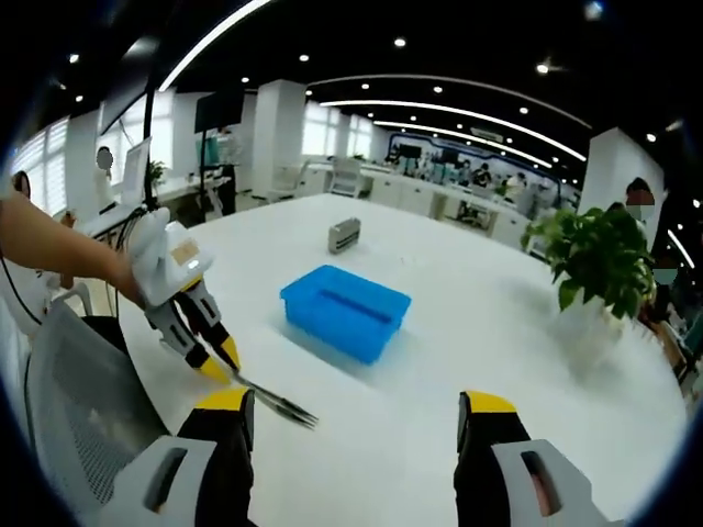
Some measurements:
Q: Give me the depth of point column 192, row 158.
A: 313.7 cm
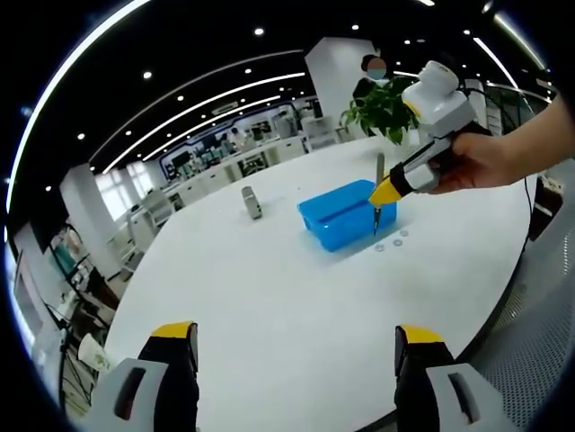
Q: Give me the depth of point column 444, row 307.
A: 16.4 cm
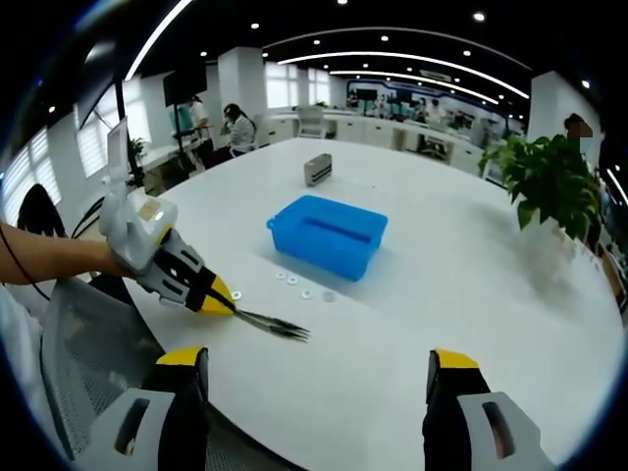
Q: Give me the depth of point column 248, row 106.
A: 333.1 cm
